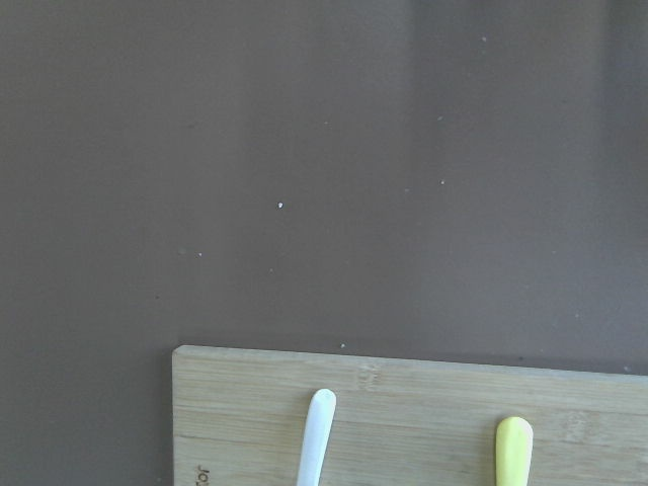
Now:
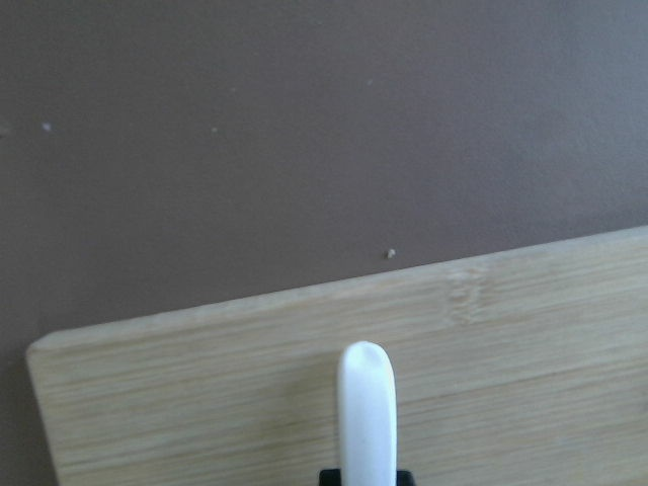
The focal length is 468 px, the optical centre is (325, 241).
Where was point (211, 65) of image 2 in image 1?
[275, 240]
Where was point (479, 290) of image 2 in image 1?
[374, 376]
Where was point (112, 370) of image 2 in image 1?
[205, 369]
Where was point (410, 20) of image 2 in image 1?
[372, 236]
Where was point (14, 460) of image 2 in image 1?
[155, 397]
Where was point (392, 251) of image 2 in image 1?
[343, 344]
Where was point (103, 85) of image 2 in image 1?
[227, 240]
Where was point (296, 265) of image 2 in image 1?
[296, 340]
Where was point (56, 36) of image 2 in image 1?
[211, 216]
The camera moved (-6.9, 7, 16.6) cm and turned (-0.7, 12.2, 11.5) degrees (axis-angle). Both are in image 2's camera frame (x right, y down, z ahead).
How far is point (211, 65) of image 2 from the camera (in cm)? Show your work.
In image 1: (275, 240)
Lens distortion: small
With the camera's turn undone = (275, 240) rotated by (0.7, -12.2, -11.5) degrees = (171, 255)
Disparity in y = 255 - 65 = 190 px
Pixels from centre = 255 - 241 = 14 px
Depth = (focal length * move down - pixels from centre * move ahead) / disparity = (468 * 7 - 14 * 16.6) / 190 = (3276 - 232.4) / 190 = 3043.6 / 190 = 16.0 cm
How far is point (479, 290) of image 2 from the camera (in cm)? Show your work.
In image 1: (374, 376)
Lens distortion: small
With the camera's turn undone = (374, 376) rotated by (0.7, -12.2, -11.5) degrees = (300, 367)
Disparity in x = 300 - 479 = -179 px
Pixels from centre = 300 - 325 = -25 px
Depth = (focal length * move right - pixels from centre * move ahead) / disparity = (468 * (-6.9) - (-25) * 16.6) / (-179) = (-3229.2 - (-415)) / (-179) = -2814.2 / (-179) = 15.7 cm
